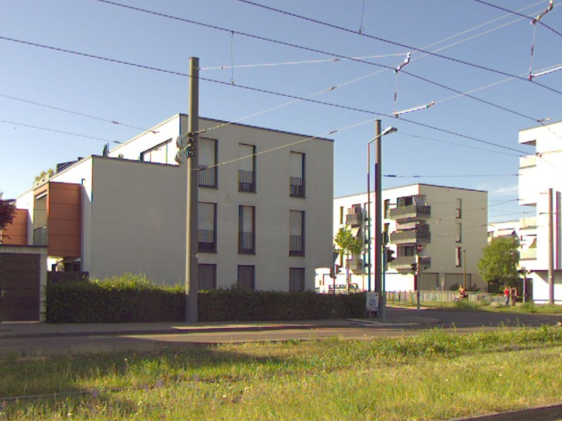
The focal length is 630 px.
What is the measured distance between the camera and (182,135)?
79.9 ft

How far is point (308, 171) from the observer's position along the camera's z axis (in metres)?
34.0

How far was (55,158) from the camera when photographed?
3299 cm

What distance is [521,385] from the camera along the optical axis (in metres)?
8.00

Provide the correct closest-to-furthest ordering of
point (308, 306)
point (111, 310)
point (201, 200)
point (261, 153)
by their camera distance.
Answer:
1. point (111, 310)
2. point (308, 306)
3. point (201, 200)
4. point (261, 153)

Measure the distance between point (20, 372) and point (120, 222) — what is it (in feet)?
59.4

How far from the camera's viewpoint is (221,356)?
11.6 metres

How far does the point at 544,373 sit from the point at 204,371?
4.81 metres

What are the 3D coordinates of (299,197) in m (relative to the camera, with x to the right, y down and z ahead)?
(0.86, -0.63, 33.50)

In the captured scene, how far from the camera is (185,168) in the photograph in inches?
964

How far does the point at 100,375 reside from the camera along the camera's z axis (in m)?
9.14

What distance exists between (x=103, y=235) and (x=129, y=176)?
2.82m

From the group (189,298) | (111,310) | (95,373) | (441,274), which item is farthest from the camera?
(441,274)

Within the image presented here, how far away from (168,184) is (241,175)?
4.27m

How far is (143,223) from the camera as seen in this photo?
27.6m

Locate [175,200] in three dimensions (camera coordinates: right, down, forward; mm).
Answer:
(-4876, -436, 28775)

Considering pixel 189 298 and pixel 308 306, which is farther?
pixel 308 306

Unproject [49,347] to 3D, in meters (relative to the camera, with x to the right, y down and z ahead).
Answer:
(-4.73, 2.67, 12.32)

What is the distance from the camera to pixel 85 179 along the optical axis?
26519 mm

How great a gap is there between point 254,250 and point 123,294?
32.5ft

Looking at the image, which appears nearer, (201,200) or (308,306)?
(308,306)

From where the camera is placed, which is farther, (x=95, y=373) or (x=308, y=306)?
(x=308, y=306)

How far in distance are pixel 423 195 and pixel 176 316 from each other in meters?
58.8
